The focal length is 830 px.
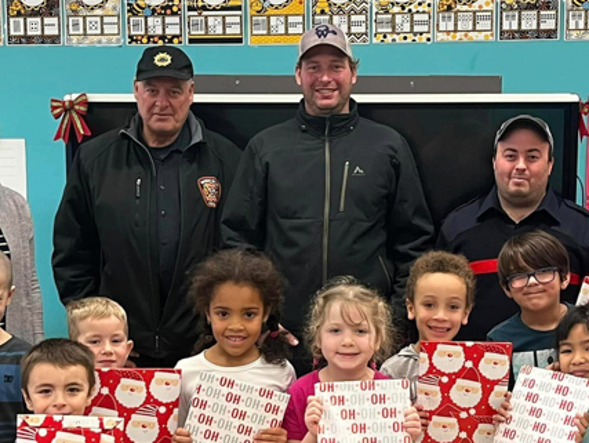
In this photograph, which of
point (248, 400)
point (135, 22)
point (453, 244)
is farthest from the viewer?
point (135, 22)

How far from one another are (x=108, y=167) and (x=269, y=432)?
4.81 ft

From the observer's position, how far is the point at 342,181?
9.96ft

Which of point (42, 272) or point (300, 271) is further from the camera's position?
point (42, 272)

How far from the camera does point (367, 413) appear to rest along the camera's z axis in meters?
2.10

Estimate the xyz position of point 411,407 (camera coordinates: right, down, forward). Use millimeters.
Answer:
(308, 489, 2132)

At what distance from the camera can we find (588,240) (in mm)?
2929

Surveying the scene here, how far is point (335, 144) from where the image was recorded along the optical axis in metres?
3.10

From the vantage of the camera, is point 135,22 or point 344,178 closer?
point 344,178

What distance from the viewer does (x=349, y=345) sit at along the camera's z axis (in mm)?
2168

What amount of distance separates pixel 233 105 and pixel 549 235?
4.97 ft

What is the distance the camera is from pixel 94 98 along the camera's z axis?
11.6ft

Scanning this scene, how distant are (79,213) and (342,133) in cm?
108

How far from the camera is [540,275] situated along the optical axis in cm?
242

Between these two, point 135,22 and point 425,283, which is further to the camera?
point 135,22

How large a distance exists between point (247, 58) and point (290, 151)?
3.82ft

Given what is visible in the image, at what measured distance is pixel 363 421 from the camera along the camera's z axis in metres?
2.10

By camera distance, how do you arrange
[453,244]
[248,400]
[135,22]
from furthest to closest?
[135,22] → [453,244] → [248,400]

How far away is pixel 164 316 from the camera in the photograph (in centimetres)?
317

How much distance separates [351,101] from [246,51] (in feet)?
3.45

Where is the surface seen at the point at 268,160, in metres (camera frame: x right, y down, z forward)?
(-0.10, -0.22, 3.08)

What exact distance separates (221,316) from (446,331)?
25.3 inches

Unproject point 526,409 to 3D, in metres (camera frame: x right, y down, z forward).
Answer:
(0.62, 0.50, 2.15)
